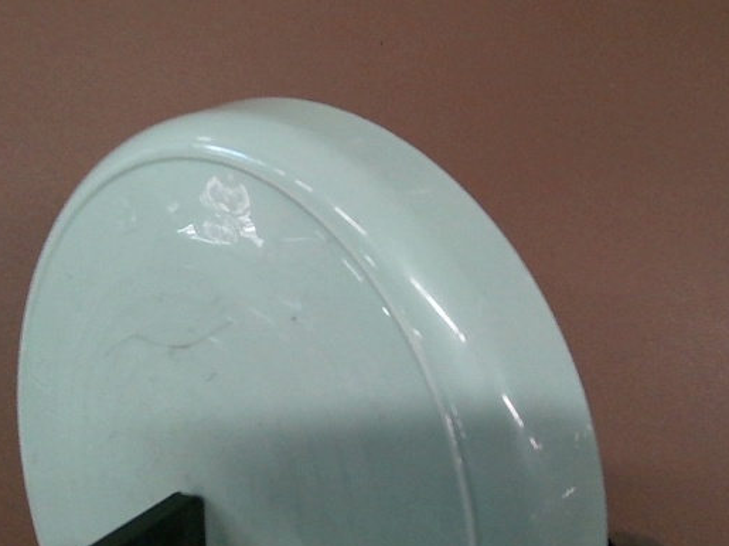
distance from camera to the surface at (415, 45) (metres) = 0.225
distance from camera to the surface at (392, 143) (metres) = 0.112
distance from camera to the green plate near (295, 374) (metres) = 0.108
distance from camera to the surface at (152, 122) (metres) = 0.215
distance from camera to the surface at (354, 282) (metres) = 0.098
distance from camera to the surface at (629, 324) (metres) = 0.218
